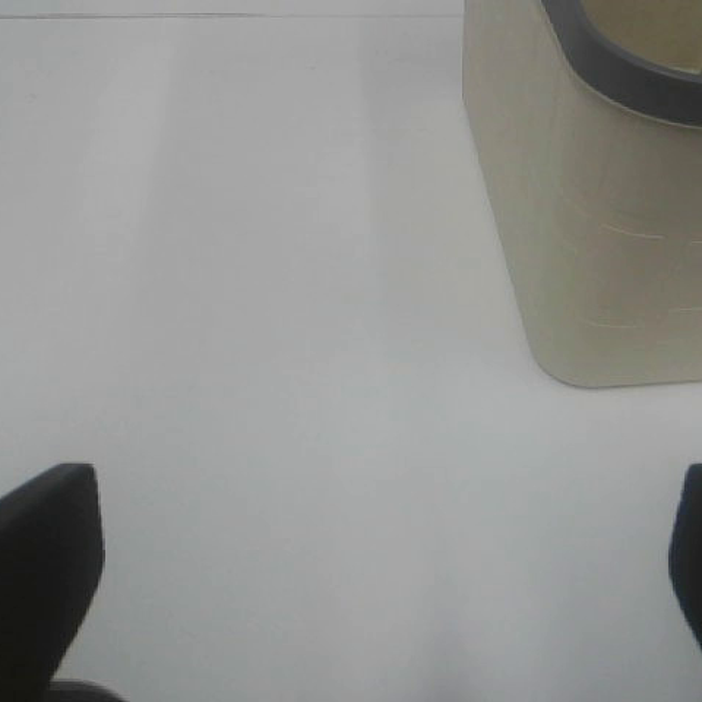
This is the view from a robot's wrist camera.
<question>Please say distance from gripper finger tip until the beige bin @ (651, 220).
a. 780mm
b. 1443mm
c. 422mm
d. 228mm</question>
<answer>d</answer>
